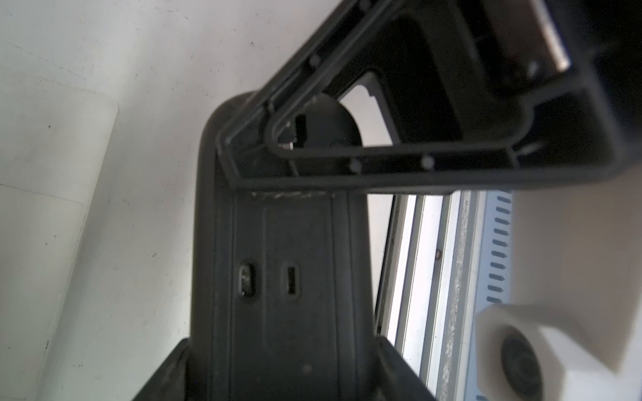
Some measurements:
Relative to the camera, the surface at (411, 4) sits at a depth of 70 mm.
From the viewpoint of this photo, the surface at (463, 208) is 311 mm away.
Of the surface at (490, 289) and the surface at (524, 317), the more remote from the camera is the surface at (490, 289).
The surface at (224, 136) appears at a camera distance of 67 mm.
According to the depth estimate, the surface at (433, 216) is 302 mm from the camera.
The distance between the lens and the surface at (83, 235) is 205 mm.
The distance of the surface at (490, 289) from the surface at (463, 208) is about 80 mm.
